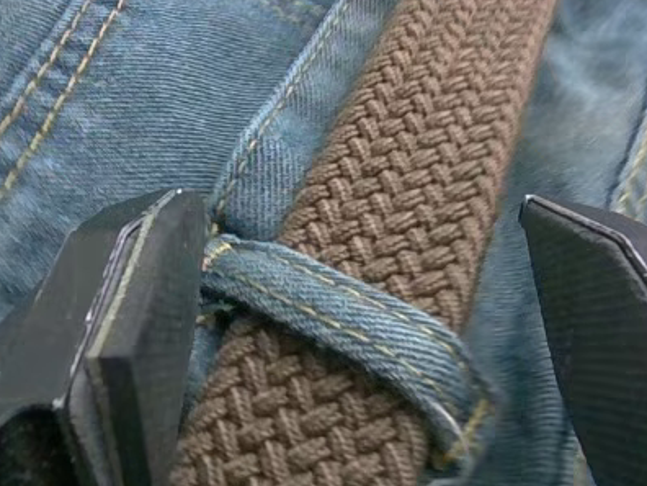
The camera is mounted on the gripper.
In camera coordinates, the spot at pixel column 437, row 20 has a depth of 13.1cm.
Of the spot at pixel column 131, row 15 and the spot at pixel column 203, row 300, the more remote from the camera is the spot at pixel column 131, row 15.
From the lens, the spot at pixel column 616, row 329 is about 7.3cm away.
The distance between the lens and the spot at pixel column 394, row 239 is 9.9cm.
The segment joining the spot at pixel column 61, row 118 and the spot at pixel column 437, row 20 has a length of 7.6cm.
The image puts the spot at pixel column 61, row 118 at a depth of 10.2cm.
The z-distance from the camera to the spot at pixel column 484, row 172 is 10.7cm.
